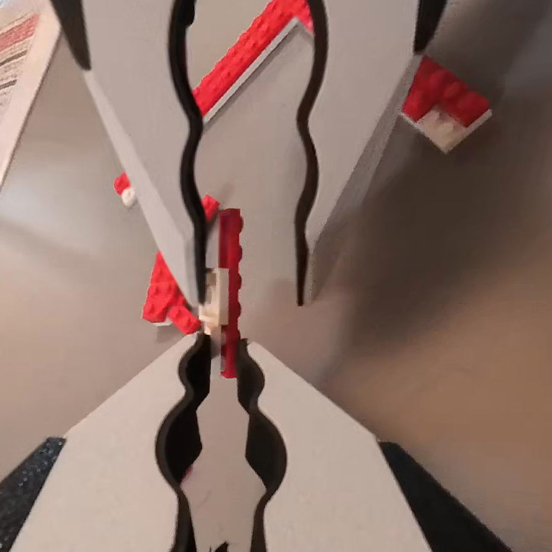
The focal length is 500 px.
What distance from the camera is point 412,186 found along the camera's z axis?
0.18 m

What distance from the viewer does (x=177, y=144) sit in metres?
0.13

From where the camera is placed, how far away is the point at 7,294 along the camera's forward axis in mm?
309

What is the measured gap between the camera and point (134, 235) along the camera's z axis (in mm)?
258

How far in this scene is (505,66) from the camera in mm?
185

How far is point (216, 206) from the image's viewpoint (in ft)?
0.74

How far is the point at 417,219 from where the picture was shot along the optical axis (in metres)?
0.17

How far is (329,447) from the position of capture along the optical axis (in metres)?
0.09
